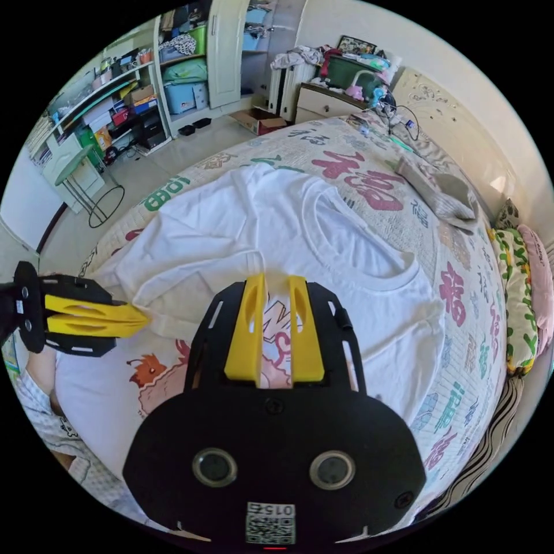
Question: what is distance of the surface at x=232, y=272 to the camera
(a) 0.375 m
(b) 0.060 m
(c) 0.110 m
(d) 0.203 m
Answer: (d) 0.203 m

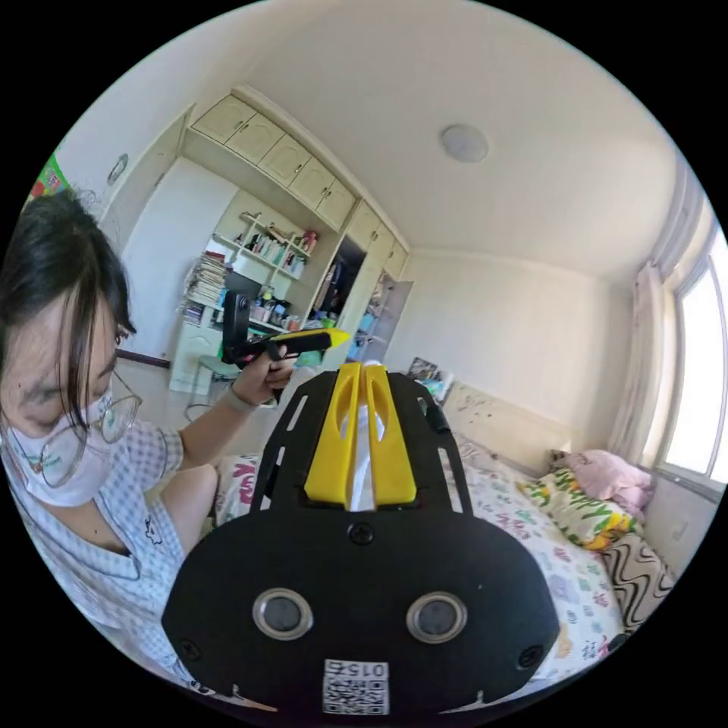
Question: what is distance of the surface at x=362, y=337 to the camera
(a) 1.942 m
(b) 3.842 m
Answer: (b) 3.842 m

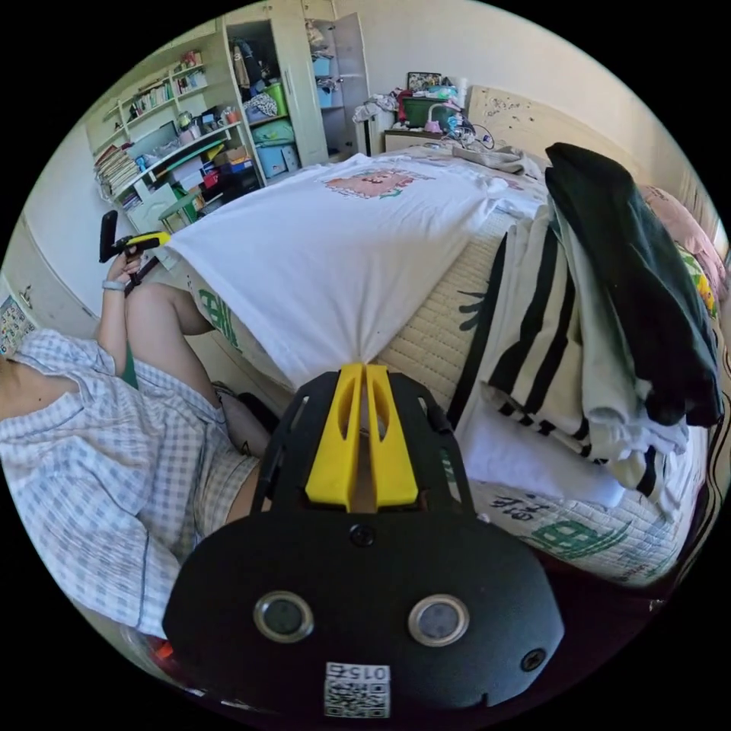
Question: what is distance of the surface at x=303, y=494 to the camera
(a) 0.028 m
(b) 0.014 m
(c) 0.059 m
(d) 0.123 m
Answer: (c) 0.059 m

